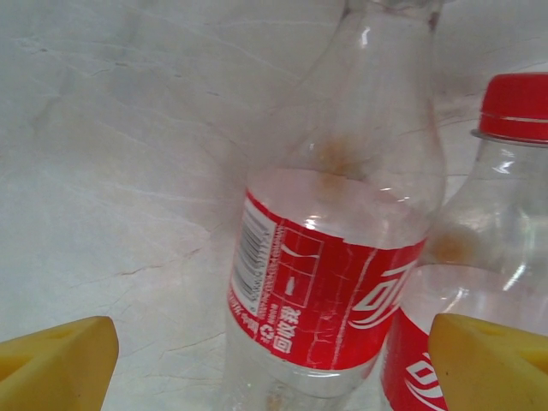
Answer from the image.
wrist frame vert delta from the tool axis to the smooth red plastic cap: 5.7cm up
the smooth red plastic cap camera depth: 9.2cm
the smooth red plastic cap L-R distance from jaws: 6.8cm right
